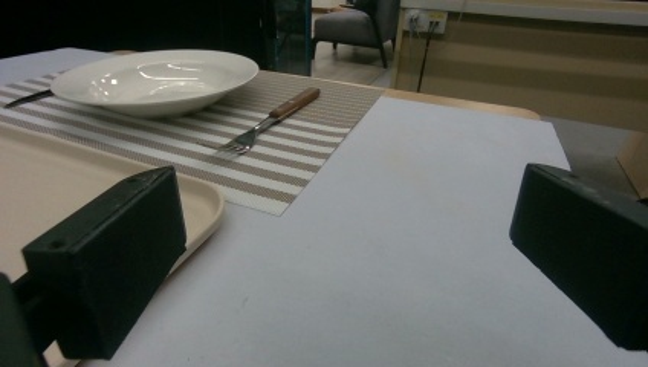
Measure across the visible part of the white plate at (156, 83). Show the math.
Physical span ≈ 19.3 cm
Edge pixels: (52, 84), (245, 84)
Span in the image = 245 - 52 = 193 px
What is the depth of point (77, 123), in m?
0.340
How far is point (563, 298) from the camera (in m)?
0.171
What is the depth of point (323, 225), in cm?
21.7
